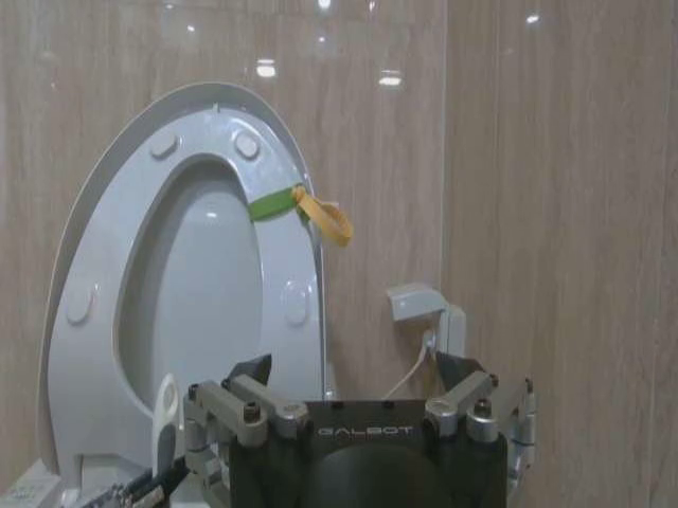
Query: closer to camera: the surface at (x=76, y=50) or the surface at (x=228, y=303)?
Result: The surface at (x=228, y=303)
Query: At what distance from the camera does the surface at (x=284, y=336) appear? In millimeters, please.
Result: Roughly 467 millimetres
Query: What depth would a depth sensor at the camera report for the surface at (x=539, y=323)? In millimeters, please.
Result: Roughly 555 millimetres
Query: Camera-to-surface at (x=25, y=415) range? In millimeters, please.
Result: Roughly 784 millimetres
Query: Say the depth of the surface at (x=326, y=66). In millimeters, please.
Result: Roughly 862 millimetres
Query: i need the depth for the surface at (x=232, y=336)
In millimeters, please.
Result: Roughly 548 millimetres
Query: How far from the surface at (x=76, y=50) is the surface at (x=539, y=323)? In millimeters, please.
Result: Roughly 1087 millimetres
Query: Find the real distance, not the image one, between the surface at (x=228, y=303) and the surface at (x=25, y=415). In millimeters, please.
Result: Roughly 630 millimetres
